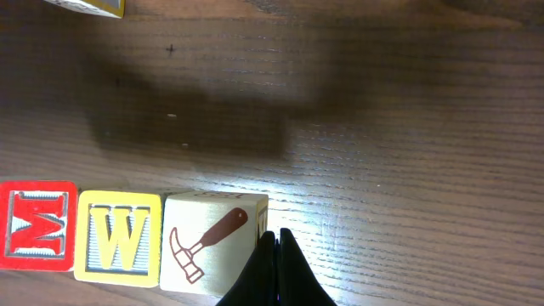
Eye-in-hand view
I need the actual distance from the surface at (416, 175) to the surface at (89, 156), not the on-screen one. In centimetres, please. 18.7 centimeters
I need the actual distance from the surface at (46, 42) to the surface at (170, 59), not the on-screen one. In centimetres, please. 7.9 centimeters
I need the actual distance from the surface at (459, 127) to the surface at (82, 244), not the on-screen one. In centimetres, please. 15.9 centimeters
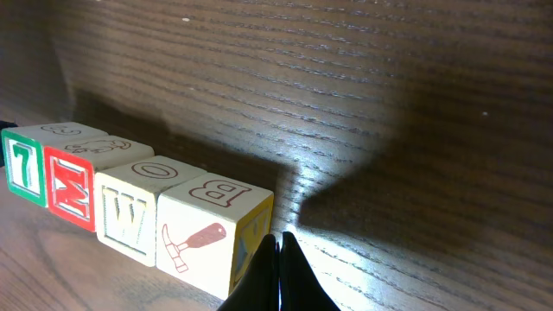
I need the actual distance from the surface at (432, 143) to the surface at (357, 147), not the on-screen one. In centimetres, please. 2.2 centimeters
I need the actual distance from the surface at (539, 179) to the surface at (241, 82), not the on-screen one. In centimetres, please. 9.5 centimeters
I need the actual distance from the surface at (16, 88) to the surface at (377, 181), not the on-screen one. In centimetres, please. 20.0 centimeters
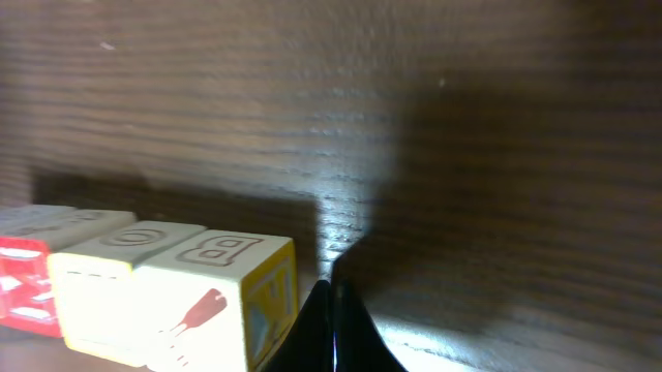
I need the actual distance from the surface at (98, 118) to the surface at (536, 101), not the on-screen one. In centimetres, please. 13.3 centimeters
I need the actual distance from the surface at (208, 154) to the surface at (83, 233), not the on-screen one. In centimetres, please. 4.5 centimeters
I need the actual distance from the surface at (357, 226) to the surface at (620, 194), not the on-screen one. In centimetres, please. 5.9 centimeters
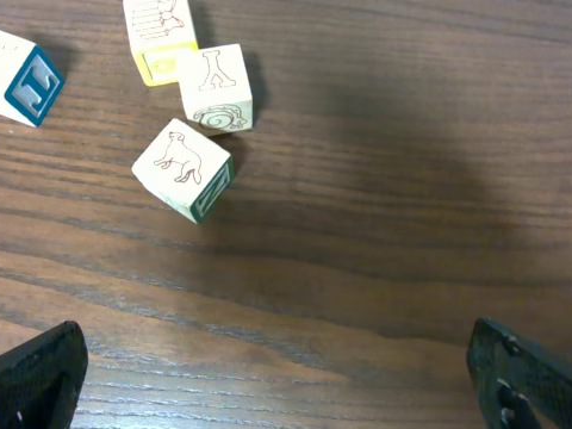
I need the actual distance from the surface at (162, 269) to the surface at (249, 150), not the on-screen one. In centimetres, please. 7.1 centimeters
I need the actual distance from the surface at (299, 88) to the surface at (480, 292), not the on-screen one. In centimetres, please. 13.6 centimeters
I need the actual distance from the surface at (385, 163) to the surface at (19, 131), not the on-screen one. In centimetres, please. 18.4 centimeters
